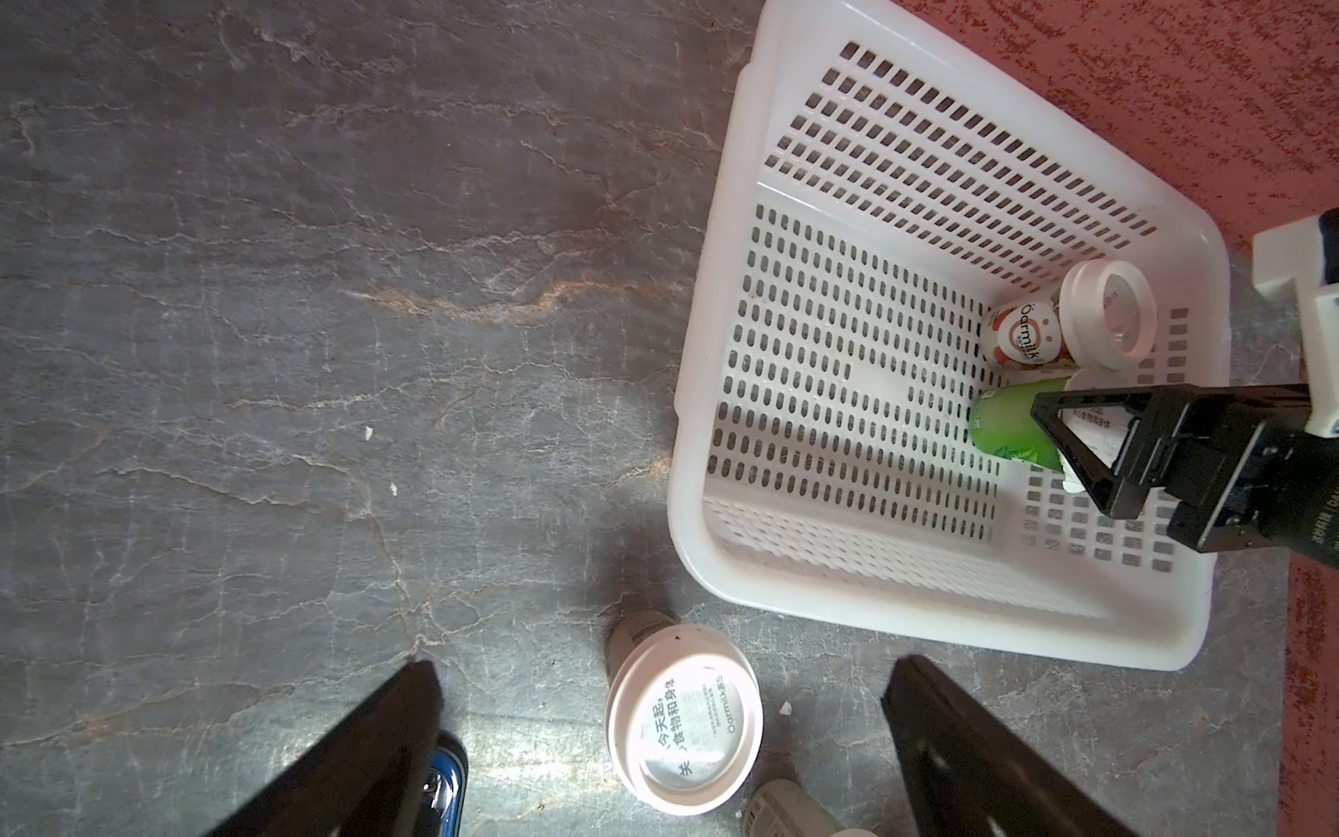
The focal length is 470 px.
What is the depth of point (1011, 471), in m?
0.368
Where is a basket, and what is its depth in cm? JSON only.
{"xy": [913, 193], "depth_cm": 30.2}
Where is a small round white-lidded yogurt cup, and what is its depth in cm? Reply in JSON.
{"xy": [685, 704], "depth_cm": 21.3}
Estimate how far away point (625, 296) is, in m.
0.283
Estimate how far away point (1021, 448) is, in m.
0.316
